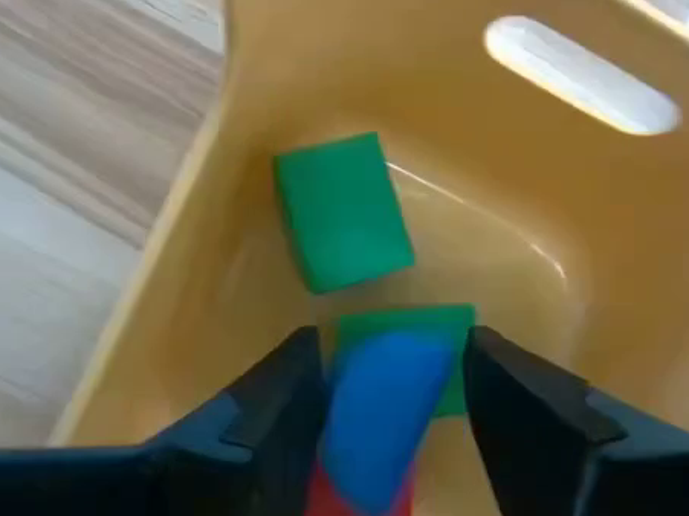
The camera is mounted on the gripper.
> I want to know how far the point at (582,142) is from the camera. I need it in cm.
Approximately 12.5 cm
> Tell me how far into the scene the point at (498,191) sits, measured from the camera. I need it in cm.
Approximately 15.7 cm
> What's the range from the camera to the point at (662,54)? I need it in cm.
Approximately 9.5 cm
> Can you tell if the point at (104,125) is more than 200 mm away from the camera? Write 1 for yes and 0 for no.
0
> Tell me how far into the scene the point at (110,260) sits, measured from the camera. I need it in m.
Approximately 0.143 m
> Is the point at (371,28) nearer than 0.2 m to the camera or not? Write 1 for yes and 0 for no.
1
